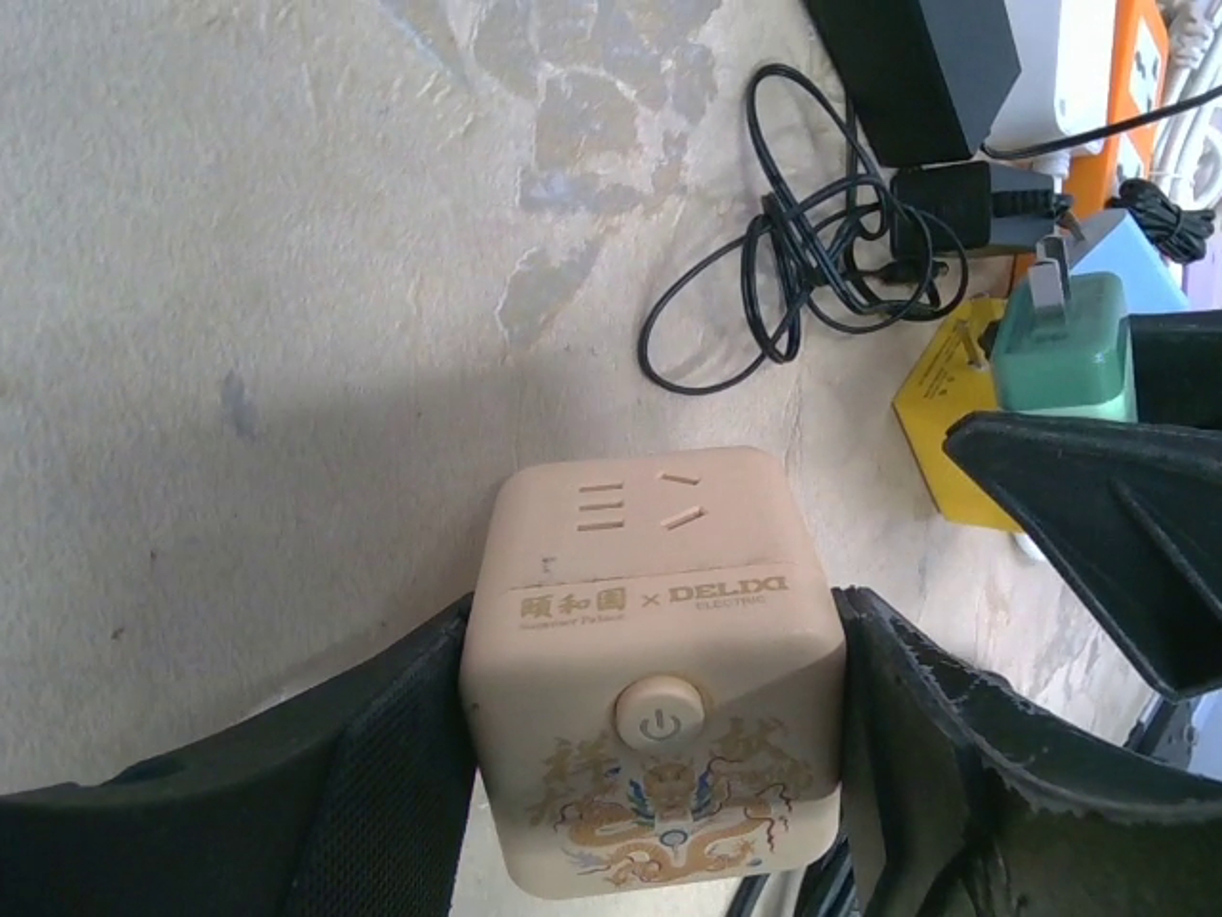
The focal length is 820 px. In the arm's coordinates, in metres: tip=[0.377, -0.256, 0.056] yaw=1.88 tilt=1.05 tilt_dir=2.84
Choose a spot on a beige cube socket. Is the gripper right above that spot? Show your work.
Beige cube socket: at (653, 669)
Going straight down, the gripper lands at: (674, 600)
Gap right in the image ~ -0.026 m
Gap up in the image ~ -0.001 m
Image right, in the arm's axes = (cos(yaw), sin(yaw)) = (cos(1.88), sin(1.88)) = (-0.304, 0.953)
Image up, in the arm's axes = (-sin(yaw), cos(yaw)) = (-0.953, -0.304)
Move = gap right * image right + gap up * image up = -0.026 * (-0.304, 0.953) + (-0.001) * (-0.953, -0.304) = (0.009, -0.024) m
Target = tip + move = (0.377, -0.256) + (0.009, -0.024) = (0.386, -0.280) m
Distance to move = sqrt(0.009**2 + (-0.024)**2) = 0.026 m
Lined up (within 0.02 m)? 0.026 >= 0.02, so no
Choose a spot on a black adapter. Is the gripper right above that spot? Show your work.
Black adapter: at (995, 201)
Going straight down, the gripper lands at: (674, 600)
Gap right in the image ~ 0.137 m
Gap up in the image ~ 0.100 m
Image right, in the arm's axes = (cos(yaw), sin(yaw)) = (cos(1.88), sin(1.88)) = (-0.304, 0.953)
Image up, in the arm's axes = (-sin(yaw), cos(yaw)) = (-0.953, -0.304)
Move = gap right * image right + gap up * image up = 0.137 * (-0.304, 0.953) + 0.100 * (-0.953, -0.304) = (-0.137, 0.100) m
Target = tip + move = (0.377, -0.256) + (-0.137, 0.100) = (0.240, -0.156) m
Distance to move = sqrt((-0.137)**2 + 0.100**2) = 0.170 m
Lined up (within 0.02 m)? 0.170 >= 0.02, so no
